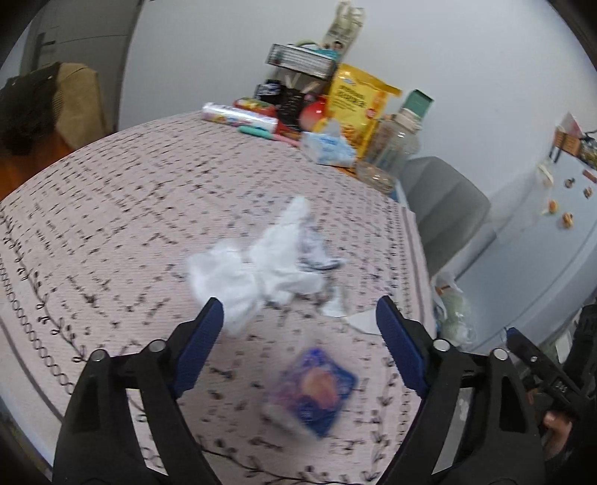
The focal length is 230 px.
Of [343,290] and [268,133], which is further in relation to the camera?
[268,133]

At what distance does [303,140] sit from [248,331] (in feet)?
1.59

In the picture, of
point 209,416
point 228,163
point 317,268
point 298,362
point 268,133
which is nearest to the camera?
point 209,416

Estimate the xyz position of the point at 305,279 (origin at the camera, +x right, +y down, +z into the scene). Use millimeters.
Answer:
(6, 35, 193)

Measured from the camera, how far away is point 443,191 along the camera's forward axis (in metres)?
0.77

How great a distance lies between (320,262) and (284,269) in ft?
0.14

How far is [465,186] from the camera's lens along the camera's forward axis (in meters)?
0.69

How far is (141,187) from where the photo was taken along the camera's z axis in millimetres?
256

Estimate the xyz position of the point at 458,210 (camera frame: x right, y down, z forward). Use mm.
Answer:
(570, -103, 669)

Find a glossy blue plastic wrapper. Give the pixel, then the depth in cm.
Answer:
[316,387], 15.1 cm

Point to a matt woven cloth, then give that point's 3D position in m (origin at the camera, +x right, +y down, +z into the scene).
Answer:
(112,209), at (-0.228, -0.036, 0.211)

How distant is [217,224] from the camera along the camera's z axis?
0.27m

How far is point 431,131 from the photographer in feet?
2.61

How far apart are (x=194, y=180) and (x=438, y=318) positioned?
1.10 meters

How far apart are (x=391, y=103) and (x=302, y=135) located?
22.07 inches

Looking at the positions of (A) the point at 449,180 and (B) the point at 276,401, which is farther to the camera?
(A) the point at 449,180

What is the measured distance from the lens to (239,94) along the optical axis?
94.5 centimetres

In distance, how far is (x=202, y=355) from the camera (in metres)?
0.08

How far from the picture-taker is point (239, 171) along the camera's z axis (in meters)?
0.38
